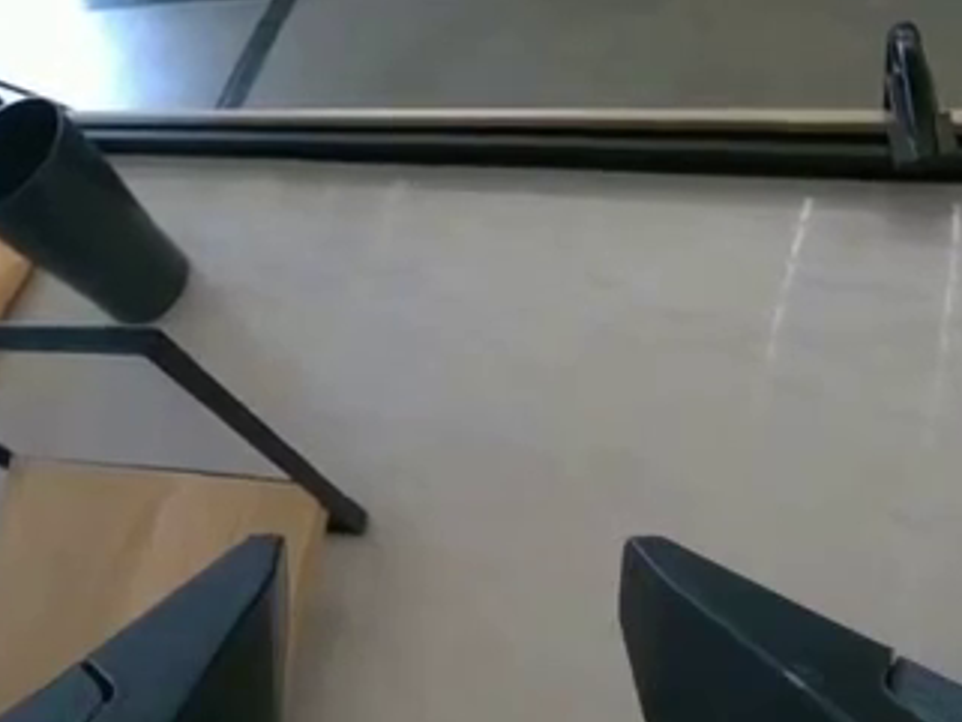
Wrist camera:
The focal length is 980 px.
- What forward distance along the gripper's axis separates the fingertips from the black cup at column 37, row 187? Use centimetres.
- 40.5 centimetres or so.
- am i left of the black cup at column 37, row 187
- no
